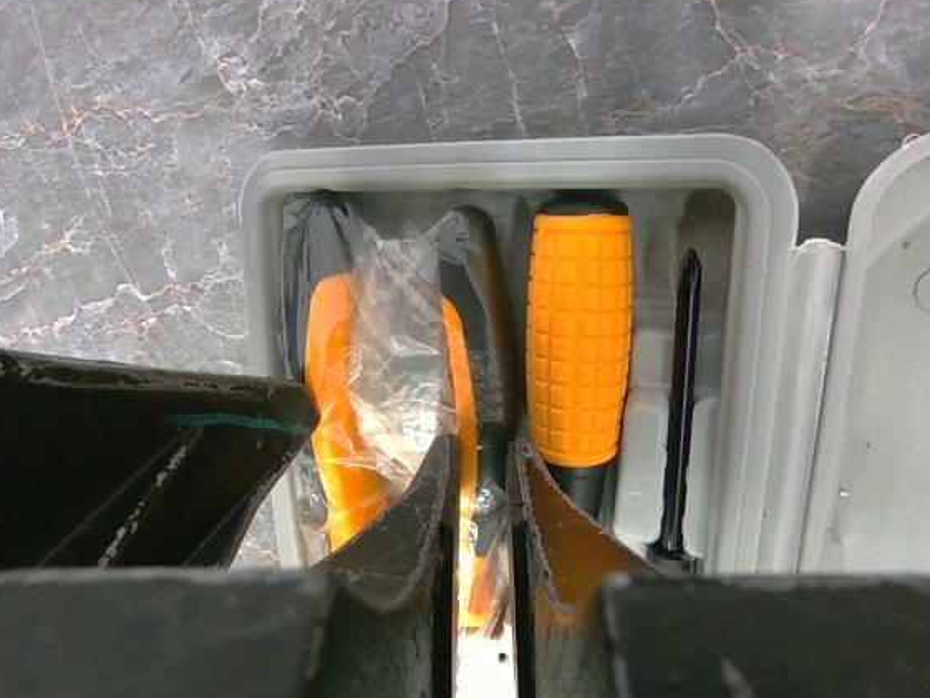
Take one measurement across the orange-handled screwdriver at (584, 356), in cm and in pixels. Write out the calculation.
Actual span ≈ 2.2 cm
Endpoints: (526, 355), (631, 357)
Span in pixels = sqrt((631 - 526)^2 + (357 - 355)^2) = 105 px
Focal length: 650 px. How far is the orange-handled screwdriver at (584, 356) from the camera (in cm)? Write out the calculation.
Distance = focal length * actual span / span in pixels = 650 * 2.2 / 105 = 13.6 cm
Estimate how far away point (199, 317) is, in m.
0.20
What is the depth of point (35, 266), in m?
0.22
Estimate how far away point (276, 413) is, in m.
0.14
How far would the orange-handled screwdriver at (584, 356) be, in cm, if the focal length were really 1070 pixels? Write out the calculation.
Distance = focal length * actual span / span in pixels = 1070 * 2.2 / 105 = 22.4 cm
